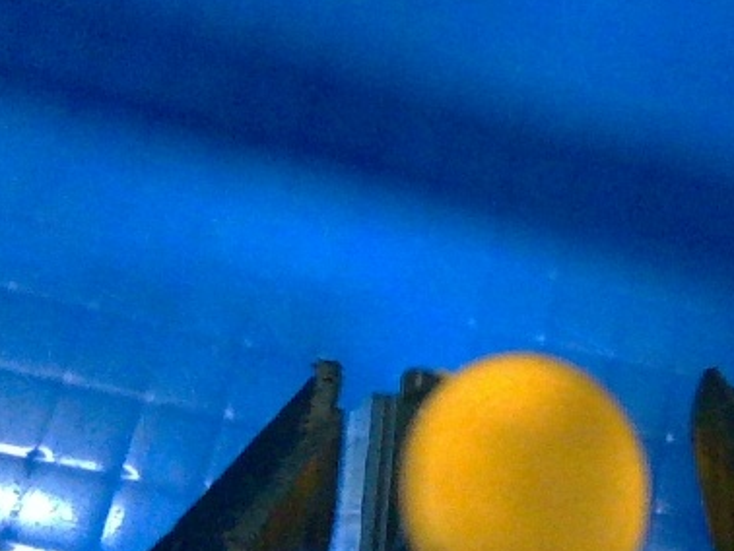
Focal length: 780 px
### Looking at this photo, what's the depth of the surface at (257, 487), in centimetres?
About 8.0 centimetres.

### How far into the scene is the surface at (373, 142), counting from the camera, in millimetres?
About 243 millimetres.

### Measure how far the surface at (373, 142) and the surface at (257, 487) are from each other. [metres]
About 0.175 metres.

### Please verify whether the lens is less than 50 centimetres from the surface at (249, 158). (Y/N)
Y.

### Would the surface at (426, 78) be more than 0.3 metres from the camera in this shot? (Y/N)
N.

